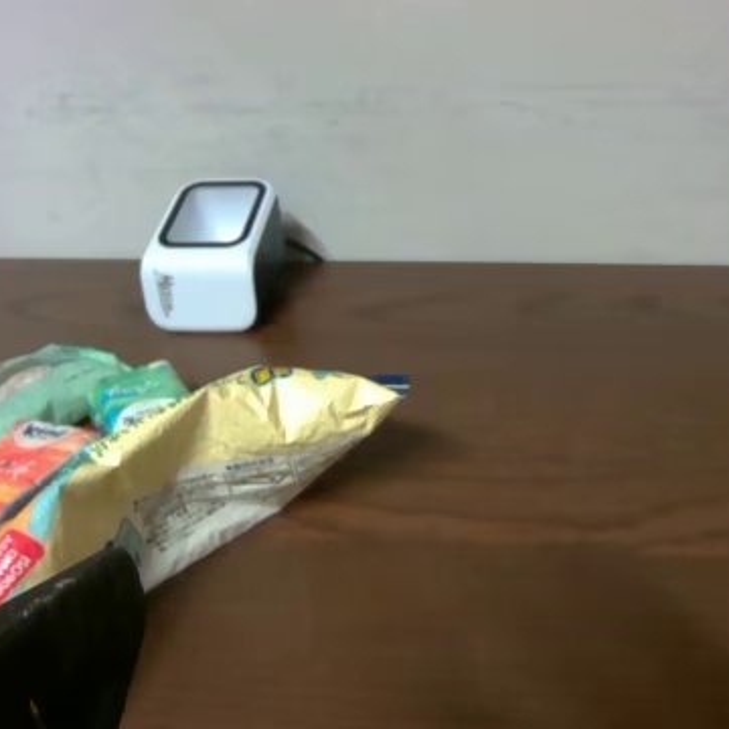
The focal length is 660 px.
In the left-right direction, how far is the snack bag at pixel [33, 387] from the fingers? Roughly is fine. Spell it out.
Left twenty-six centimetres.
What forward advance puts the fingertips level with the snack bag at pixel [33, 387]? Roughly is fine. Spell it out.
Twenty-eight centimetres.
